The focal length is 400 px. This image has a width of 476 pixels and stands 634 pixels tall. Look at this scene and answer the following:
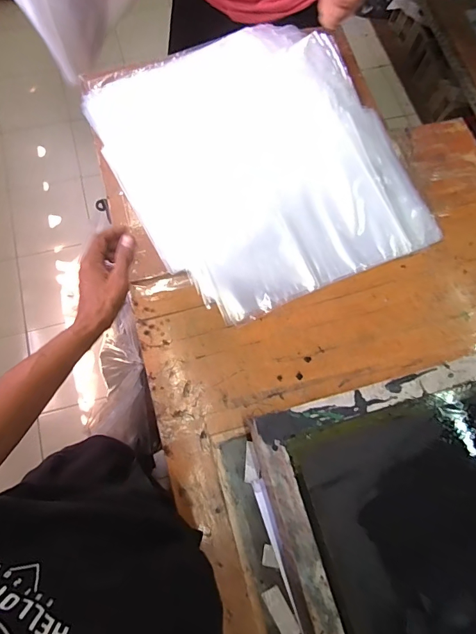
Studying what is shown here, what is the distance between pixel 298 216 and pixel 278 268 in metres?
0.10

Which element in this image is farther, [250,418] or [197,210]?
[197,210]

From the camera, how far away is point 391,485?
61.2 cm

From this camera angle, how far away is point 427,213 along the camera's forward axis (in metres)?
0.77

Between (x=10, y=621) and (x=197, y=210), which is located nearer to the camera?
(x=10, y=621)

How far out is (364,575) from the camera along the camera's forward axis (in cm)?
56.5

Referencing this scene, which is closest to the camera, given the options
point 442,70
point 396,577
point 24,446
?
point 396,577

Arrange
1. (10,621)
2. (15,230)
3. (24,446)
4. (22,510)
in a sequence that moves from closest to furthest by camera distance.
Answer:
(10,621)
(22,510)
(24,446)
(15,230)

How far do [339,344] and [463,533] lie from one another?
0.969 ft

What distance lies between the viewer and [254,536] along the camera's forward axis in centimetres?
60.4

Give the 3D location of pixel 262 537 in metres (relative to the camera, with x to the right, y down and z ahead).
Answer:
(0.031, 0.308, 0.605)

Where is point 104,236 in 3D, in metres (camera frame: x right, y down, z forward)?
(-0.180, -0.109, 0.514)

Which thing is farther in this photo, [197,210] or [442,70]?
[442,70]

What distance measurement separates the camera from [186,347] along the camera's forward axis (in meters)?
0.65

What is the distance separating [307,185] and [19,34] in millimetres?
1631

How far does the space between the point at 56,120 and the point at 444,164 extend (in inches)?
56.70

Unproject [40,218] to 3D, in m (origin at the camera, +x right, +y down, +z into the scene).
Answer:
(-0.757, -0.379, 1.435)

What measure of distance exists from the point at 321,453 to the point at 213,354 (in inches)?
8.27

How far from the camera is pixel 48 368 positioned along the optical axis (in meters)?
0.44

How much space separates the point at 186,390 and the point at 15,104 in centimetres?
156.7

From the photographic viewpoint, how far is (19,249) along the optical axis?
4.551 ft

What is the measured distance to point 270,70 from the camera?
2.509 ft

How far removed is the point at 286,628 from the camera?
1.915ft
